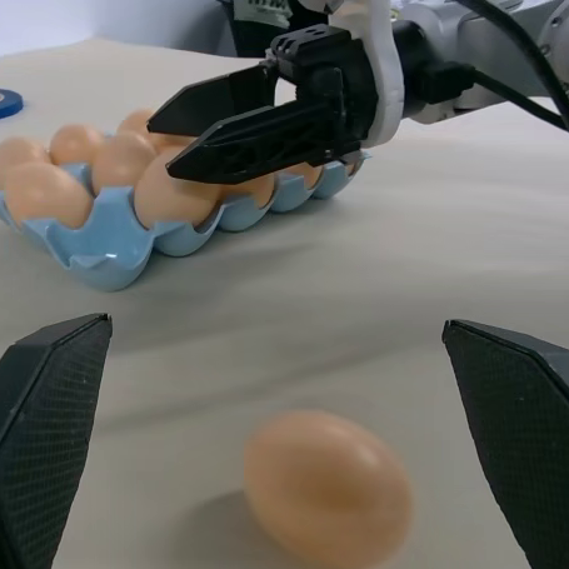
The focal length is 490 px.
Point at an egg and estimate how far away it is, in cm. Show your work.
Location: (329, 488)
Opposite edges: (264, 426), (392, 554)
Apparent size = √((392 − 264)² + (554 − 426)²) = 181 px
True size ≈ 4.8 cm
Depth = focal length × true size / apparent size = 490 × 4.8 / 181 = 13.0 cm
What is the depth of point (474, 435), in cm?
9.3
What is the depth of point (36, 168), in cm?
24.8
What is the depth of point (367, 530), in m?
0.125
